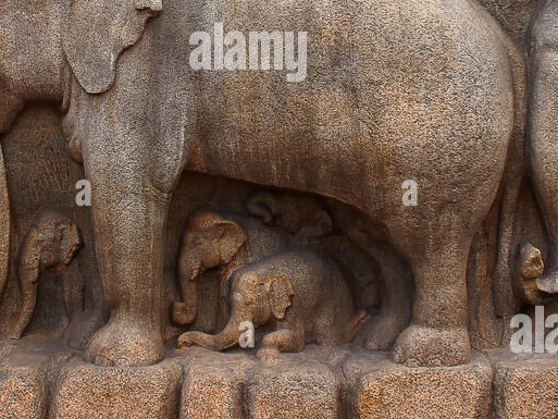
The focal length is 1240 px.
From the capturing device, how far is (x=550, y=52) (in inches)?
249

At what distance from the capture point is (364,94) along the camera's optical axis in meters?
6.11

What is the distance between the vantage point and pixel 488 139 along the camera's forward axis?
20.3 ft

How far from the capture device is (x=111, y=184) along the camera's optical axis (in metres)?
6.22

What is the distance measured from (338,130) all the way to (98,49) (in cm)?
127

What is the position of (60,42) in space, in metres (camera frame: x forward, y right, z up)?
(6.20, -1.11, 0.84)

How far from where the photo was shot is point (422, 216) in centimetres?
628

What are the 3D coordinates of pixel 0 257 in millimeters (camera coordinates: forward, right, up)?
(6507, -1461, -249)

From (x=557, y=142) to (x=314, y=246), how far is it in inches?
55.1

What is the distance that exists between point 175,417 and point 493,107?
7.41 feet

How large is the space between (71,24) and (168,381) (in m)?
1.87

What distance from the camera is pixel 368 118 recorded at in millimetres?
6122

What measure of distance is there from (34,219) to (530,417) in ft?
9.17

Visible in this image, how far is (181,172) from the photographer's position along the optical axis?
6297 mm

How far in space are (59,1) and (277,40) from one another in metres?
1.12

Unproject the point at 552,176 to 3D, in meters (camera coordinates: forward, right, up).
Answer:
(6.40, 1.40, 0.17)

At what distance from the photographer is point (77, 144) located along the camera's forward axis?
631 centimetres

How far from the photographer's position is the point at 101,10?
6.10 m
